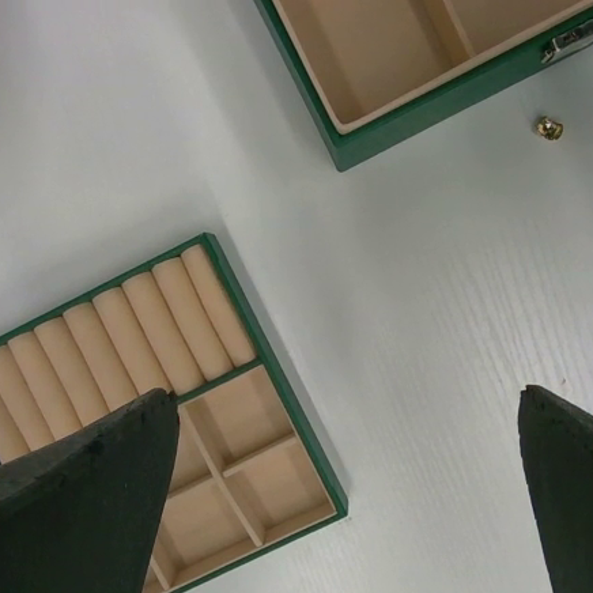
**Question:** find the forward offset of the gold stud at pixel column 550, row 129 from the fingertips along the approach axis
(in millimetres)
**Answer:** 181 millimetres

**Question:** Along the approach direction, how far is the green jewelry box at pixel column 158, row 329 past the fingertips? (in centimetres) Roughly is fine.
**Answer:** 10 centimetres

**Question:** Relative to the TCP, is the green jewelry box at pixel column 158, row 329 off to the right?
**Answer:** no

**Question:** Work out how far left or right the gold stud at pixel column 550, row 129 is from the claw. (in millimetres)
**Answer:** 102 millimetres right

